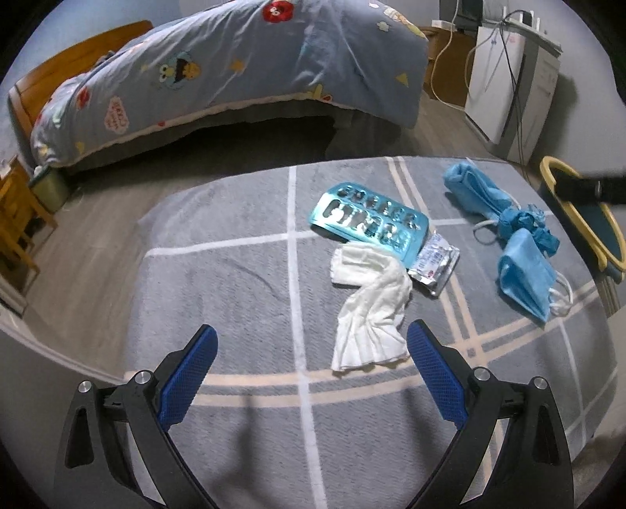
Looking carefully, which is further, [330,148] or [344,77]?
[330,148]

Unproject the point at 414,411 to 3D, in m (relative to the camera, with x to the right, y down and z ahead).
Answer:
(0.065, 0.098, 0.123)

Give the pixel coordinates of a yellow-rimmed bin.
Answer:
(579, 219)

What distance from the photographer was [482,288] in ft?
0.554

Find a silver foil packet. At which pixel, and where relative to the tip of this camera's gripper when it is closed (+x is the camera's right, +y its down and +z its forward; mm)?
(434, 266), offset (96, -28, 43)

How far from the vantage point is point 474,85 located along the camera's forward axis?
0.725m

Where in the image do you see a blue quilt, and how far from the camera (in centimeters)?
[254,71], 44.0 centimeters

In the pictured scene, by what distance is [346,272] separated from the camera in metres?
0.180

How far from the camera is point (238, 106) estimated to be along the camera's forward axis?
20.57 inches

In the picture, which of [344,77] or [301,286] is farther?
[344,77]

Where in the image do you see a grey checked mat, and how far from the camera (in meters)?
[235,282], 0.184 meters

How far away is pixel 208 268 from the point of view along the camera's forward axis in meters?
0.192

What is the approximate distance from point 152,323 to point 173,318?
0.071ft

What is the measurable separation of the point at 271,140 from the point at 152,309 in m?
0.745

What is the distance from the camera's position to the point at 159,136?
0.634 metres

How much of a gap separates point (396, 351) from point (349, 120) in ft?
1.797

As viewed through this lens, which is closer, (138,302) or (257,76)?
(138,302)

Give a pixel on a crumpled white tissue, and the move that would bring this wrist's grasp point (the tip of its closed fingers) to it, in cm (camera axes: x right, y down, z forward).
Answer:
(372,313), offset (4.0, 0.2, 2.6)

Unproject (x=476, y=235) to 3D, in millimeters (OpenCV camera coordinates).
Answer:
(163, -23, 200)

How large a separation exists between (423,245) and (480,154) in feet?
2.847

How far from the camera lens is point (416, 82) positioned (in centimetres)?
40.3

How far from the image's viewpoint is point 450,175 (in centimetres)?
21.3

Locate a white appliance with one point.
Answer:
[509, 86]
